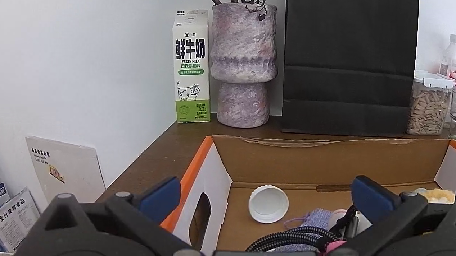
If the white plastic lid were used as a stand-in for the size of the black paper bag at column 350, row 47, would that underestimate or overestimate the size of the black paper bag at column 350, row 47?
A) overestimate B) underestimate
B) underestimate
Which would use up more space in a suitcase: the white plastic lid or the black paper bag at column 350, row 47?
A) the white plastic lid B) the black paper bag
B) the black paper bag
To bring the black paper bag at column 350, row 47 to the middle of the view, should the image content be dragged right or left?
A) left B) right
A) left
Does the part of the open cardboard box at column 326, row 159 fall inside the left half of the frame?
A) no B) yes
A) no
